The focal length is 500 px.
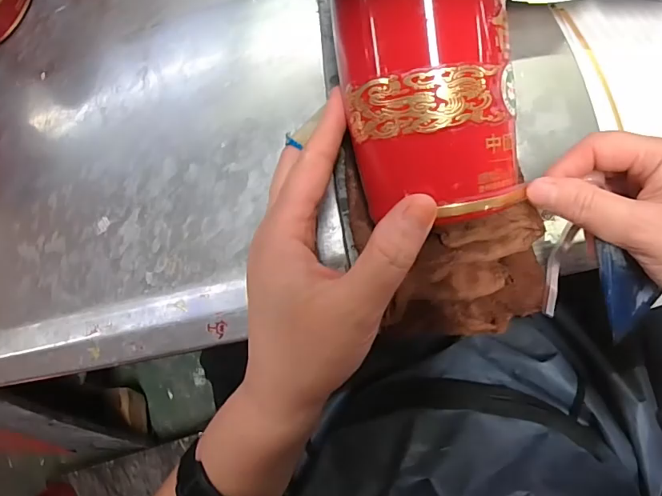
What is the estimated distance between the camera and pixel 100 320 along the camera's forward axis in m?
0.32

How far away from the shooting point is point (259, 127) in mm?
322

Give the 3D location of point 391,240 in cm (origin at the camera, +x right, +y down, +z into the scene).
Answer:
(2.5, -0.3, 20.4)

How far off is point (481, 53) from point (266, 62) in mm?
171

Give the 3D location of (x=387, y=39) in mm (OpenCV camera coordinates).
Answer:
(20, -95, 212)

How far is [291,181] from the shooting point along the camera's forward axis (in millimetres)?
230

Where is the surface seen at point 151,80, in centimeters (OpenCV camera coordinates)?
(-14.1, -11.8, 33.3)

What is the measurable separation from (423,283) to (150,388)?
0.88 metres

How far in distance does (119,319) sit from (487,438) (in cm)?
26.2

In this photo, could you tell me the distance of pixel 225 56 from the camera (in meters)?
0.33

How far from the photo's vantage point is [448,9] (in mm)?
203

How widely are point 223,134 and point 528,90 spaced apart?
0.21 metres

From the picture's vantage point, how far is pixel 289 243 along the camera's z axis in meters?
0.22

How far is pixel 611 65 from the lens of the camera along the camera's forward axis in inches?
12.15

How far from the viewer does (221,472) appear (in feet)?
0.80

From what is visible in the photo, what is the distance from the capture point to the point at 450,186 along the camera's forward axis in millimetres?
207

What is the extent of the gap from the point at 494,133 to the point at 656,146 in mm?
85
